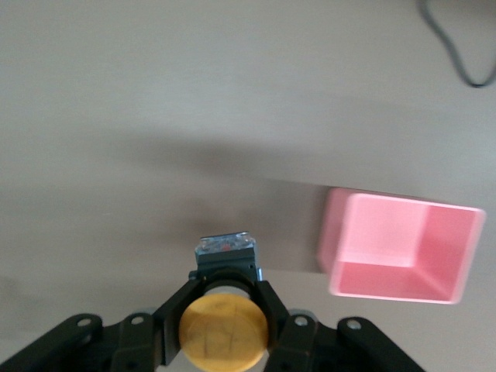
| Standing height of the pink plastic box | 0.068m |
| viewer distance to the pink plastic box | 0.378m |
